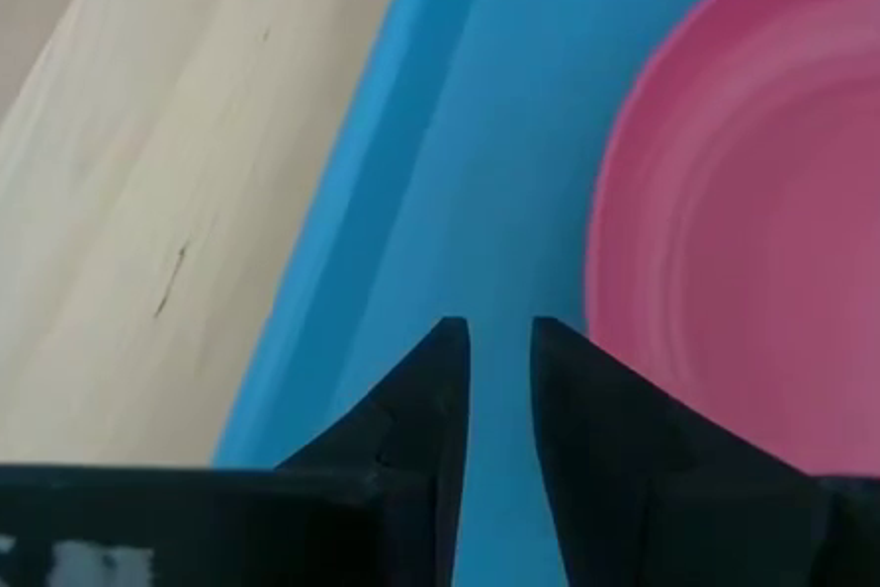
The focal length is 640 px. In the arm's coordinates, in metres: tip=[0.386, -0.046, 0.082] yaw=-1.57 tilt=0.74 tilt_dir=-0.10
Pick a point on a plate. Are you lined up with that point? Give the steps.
Plate: pixel (845, 214)
Spot straight below the gripper: (448, 409)
Gap right in the picture: about 0.127 m
Gap up in the picture: about 0.061 m
Picture right, in the arm's axes = (cos(yaw), sin(yaw)) = (cos(-1.57), sin(-1.57)) = (0.001, -1.000)
Picture up, in the arm's axes = (-sin(yaw), cos(yaw)) = (1.000, 0.001)
Move = gap right * picture right + gap up * picture up = 0.127 * (0.001, -1.000) + 0.061 * (1.000, 0.001) = (0.061, -0.127) m
New position = tip + move = (0.386, -0.046) + (0.061, -0.127) = (0.447, -0.173) m
Distance to move = sqrt(0.061^2 + (-0.127)^2) = 0.141 m
Lined up (within 0.02 m)? 0.141 >= 0.02, so no
